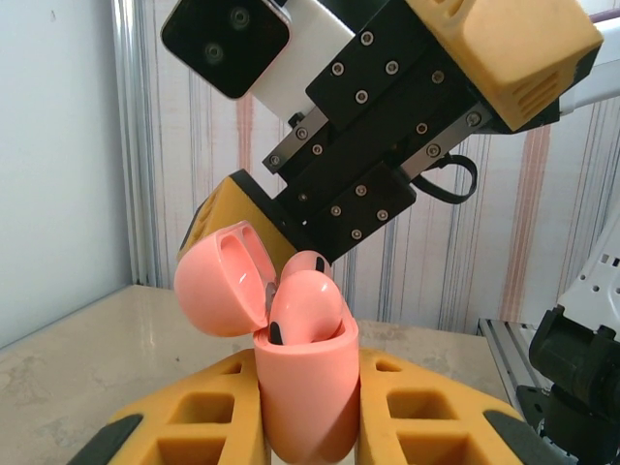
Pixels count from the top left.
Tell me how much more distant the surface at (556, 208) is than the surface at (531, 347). 0.241 meters
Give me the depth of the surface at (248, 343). 0.597 meters
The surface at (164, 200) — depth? 0.829 meters
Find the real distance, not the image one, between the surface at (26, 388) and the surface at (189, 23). 0.530 meters
